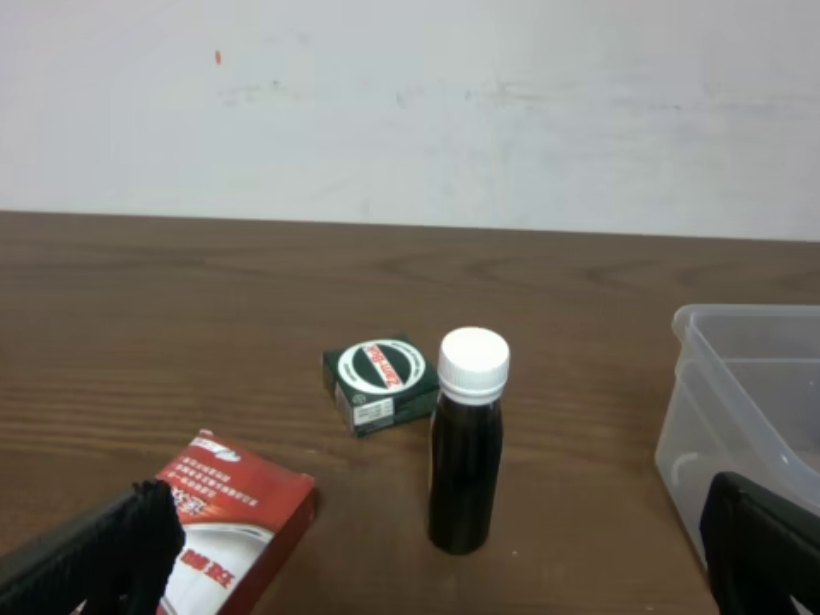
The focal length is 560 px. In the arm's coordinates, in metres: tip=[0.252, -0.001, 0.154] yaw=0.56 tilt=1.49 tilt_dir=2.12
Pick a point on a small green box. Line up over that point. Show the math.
Small green box: at (380, 374)
Going straight down, the gripper lands: below the image
Error right in the image ≈ -0.020 m
Error up in the image ≈ 0.214 m
Image right, in the arm's axes = (cos(yaw), sin(yaw)) = (cos(0.56), sin(0.56)) = (0.847, 0.531)
Image up, in the arm's axes = (-sin(yaw), cos(yaw)) = (-0.531, 0.847)
Move = error right × image right + error up × image up = -0.020 × (0.847, 0.531) + 0.214 × (-0.531, 0.847) = (-0.131, 0.171) m
New position = tip + move = (0.252, -0.001) + (-0.131, 0.171) = (0.121, 0.170) m
Distance to move = √((-0.131)² + 0.171²) = 0.215 m
Lined up before the move (within 0.02 m)? 0.215 ≥ 0.02, so no
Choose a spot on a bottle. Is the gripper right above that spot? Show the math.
Bottle: at (475, 356)
Going straight down, the gripper lands: below the image
Error right in the image ≈ 0.024 m
Error up in the image ≈ 0.122 m
Image right, in the arm's axes = (cos(yaw), sin(yaw)) = (cos(0.56), sin(0.56)) = (0.847, 0.531)
Image up, in the arm's axes = (-sin(yaw), cos(yaw)) = (-0.531, 0.847)
Move = error right × image right + error up × image up = 0.024 × (0.847, 0.531) + 0.122 × (-0.531, 0.847) = (-0.044, 0.116) m
New position = tip + move = (0.252, -0.001) + (-0.044, 0.116) = (0.208, 0.115) m
Distance to move = √((-0.044)² + 0.116²) = 0.124 m
Lined up (within 0.02 m)? 0.124 ≥ 0.02, so no
